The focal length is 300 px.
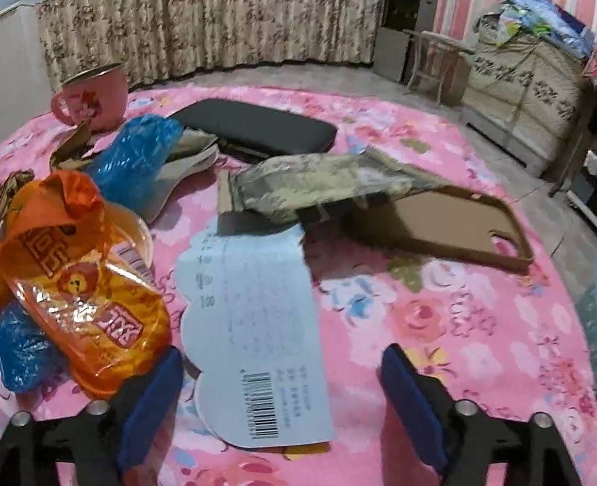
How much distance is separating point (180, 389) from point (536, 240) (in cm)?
28.8

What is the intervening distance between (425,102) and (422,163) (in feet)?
7.348

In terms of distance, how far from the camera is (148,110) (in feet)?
0.996

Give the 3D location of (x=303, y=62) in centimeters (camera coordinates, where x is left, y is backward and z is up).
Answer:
(-7.1, -245.7, 170.2)

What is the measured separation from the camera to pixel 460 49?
1659mm

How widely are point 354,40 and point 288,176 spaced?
2.911m

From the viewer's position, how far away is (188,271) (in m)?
0.118

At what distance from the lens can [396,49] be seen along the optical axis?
2170mm

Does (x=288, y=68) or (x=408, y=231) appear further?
(x=288, y=68)

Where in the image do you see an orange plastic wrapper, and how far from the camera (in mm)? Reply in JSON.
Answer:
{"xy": [85, 281], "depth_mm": 108}

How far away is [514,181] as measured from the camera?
1339mm

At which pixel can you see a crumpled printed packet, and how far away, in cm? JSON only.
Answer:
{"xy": [328, 179], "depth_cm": 16.4}

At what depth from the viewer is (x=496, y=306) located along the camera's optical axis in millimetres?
151

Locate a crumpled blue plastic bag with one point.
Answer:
(20,342)

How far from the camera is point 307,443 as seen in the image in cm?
9.1

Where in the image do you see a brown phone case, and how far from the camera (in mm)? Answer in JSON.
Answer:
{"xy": [459, 228], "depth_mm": 195}

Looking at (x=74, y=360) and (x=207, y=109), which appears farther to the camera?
(x=207, y=109)

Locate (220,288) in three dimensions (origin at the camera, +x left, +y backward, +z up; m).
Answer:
(0.031, -0.114, -0.018)

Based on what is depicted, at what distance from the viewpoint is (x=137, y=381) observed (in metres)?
0.076

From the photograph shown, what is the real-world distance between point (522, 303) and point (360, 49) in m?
2.985

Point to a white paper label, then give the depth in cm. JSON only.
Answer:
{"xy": [256, 325], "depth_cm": 10.8}

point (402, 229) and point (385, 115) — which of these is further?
point (385, 115)
